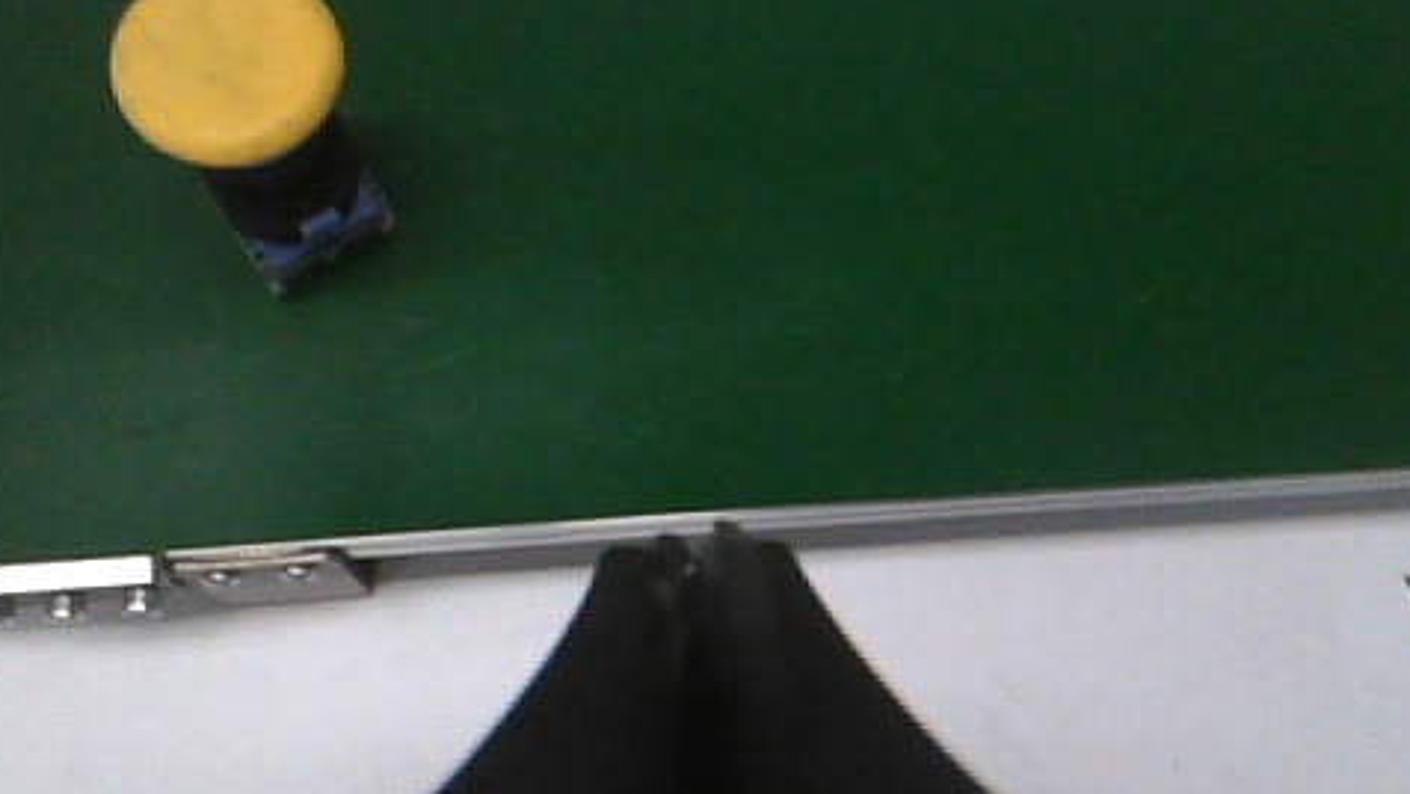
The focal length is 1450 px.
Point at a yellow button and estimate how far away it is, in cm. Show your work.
Position in the image: (226, 48)
Edges: (111, 63), (345, 63)
Span in pixels = 345 − 111 = 234 px
Physical span ≈ 3.7 cm
Depth = focal length × physical span ÷ span in pixels = 1450 × 3.7 ÷ 234 = 22.9 cm
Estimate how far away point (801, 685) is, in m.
0.092
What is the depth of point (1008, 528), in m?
0.382
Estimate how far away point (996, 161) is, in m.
0.335
